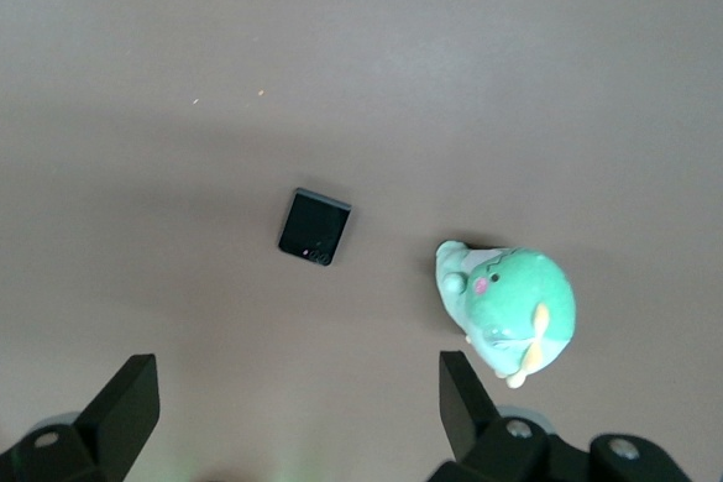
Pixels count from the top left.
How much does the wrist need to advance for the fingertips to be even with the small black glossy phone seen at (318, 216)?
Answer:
43.1cm
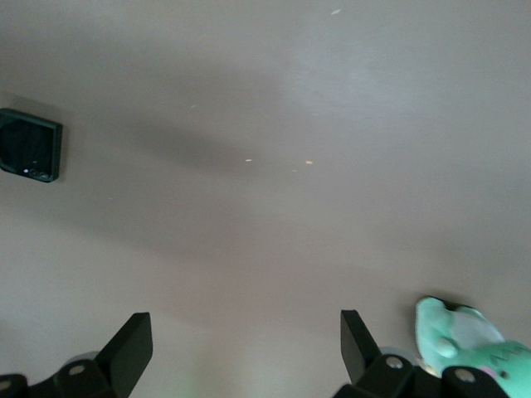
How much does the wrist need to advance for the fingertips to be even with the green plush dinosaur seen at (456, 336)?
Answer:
25.1cm
